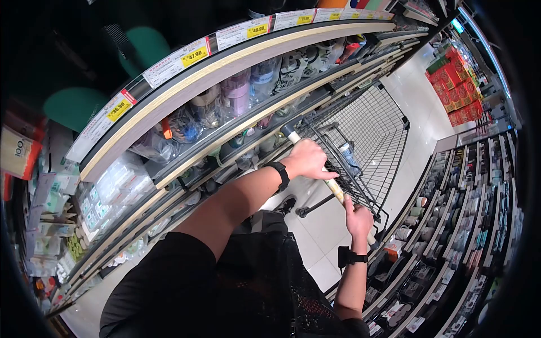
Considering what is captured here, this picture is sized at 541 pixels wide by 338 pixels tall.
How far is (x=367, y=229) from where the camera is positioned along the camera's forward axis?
1.371 ft

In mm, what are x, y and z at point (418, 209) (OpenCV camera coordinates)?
(1639, 431, 1241)

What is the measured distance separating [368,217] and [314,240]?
111.6 centimetres

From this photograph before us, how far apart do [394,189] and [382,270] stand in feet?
2.809

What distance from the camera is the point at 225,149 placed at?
34.60 inches

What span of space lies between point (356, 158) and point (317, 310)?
3.289 ft

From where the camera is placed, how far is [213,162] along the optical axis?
0.863 metres

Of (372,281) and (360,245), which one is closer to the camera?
(360,245)

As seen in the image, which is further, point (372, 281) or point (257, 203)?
point (372, 281)

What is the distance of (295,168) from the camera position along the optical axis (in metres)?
0.423

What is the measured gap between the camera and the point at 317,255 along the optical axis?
4.712 feet

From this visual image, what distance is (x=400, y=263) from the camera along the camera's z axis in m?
0.931

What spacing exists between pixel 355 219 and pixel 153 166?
25.01 inches

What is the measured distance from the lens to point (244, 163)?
1.065 metres

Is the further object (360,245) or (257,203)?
(360,245)

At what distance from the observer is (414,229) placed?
1113 mm

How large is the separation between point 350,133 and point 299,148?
30.99 inches

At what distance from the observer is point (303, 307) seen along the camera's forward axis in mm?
204

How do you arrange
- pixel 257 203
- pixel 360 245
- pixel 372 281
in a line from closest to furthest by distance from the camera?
pixel 257 203 → pixel 360 245 → pixel 372 281

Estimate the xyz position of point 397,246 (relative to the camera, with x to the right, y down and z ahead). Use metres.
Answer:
(1.262, 0.730, 1.153)

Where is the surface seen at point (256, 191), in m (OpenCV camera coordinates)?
(-0.013, 0.044, 0.335)

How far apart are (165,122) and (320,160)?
375mm

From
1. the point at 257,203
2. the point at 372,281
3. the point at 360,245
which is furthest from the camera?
the point at 372,281
